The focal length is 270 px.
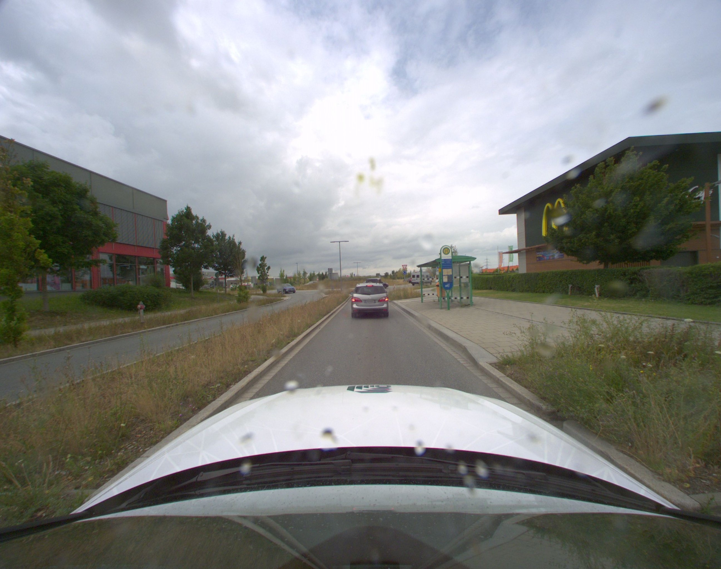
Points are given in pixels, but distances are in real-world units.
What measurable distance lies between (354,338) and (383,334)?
3.30 feet

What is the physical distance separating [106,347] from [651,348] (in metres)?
13.0

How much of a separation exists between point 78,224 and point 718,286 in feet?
90.9

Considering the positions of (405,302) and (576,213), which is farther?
(405,302)

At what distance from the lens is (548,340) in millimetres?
5474

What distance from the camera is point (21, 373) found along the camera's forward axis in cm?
558

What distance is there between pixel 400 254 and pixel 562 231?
24088 millimetres

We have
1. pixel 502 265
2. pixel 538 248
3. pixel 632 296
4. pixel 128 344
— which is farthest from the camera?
pixel 502 265

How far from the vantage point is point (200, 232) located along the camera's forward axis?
2747 cm

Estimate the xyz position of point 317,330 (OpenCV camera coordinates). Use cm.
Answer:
(-160, 159, 904)

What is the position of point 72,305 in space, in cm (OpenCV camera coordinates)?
(-1886, 142, 1735)

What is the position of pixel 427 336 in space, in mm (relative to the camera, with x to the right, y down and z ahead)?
(1785, 1518, 7747)

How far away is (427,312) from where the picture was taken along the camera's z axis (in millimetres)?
11972

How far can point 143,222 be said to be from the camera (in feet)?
96.9

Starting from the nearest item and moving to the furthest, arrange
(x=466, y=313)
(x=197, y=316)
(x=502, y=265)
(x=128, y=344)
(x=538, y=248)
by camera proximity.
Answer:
(x=128, y=344)
(x=466, y=313)
(x=197, y=316)
(x=538, y=248)
(x=502, y=265)

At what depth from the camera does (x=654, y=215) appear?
36.9ft

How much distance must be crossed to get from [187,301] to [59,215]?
12.3 metres

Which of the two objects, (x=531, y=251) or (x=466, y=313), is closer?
(x=466, y=313)

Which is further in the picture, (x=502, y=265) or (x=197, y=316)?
(x=502, y=265)

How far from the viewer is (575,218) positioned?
12.9 meters

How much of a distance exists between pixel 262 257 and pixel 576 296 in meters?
38.9

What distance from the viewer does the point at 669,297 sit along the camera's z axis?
10345 mm

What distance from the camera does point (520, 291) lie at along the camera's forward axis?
20.1m
